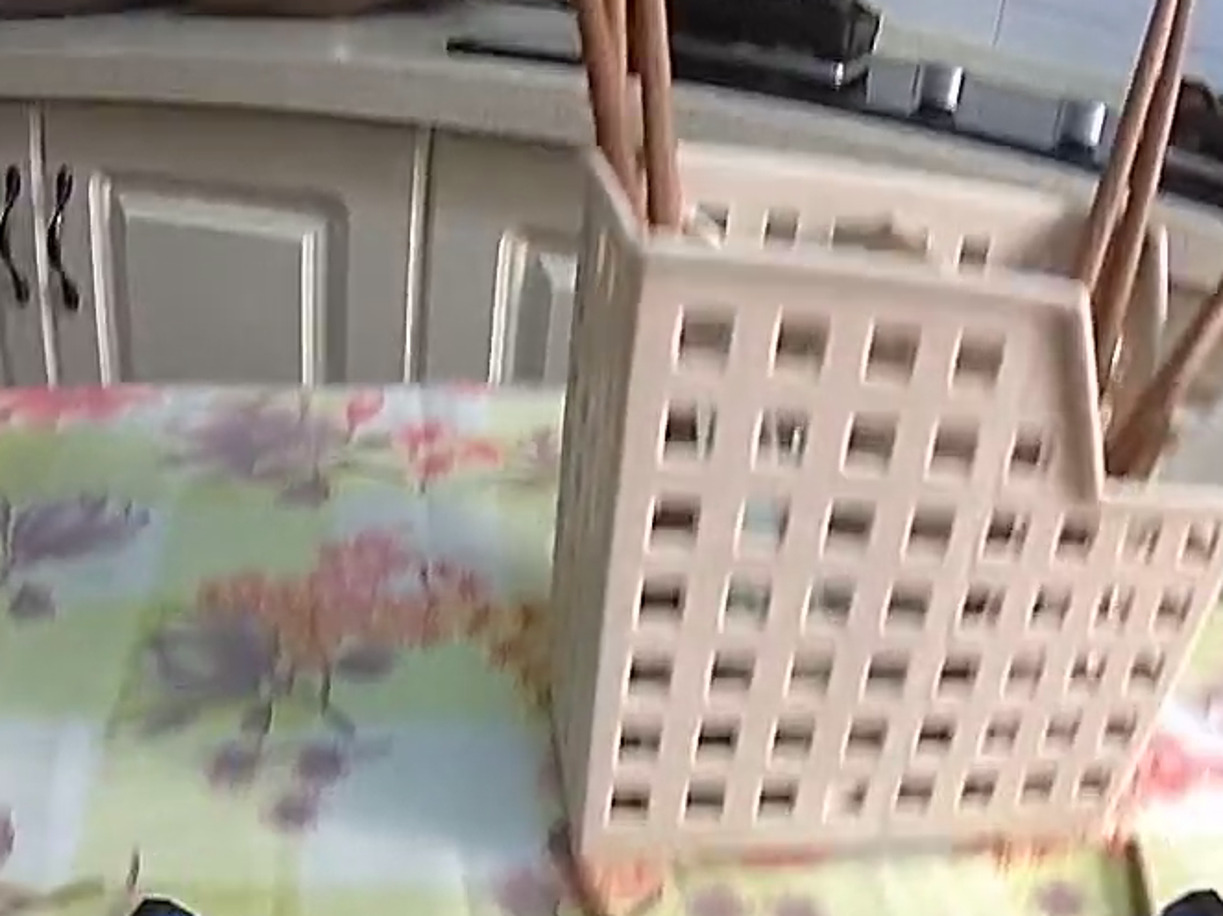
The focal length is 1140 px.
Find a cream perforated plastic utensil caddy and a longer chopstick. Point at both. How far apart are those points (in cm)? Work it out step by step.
Cream perforated plastic utensil caddy: pixel (865, 590), depth ≈ 22.4 cm
Longer chopstick: pixel (1142, 433), depth ≈ 25.7 cm
Difference in the image plane ≈ 8.4 cm
Depth difference = 25.7 − 22.4 = 3.3 cm
Distance = √(difference in the image plane² + depth difference²) = √(8.4² + 3.3²) = 9.0 cm
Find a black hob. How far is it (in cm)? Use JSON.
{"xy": [813, 56], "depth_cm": 82.6}
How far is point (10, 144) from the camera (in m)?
0.811
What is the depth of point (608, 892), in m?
0.256
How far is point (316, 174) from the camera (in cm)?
76.4
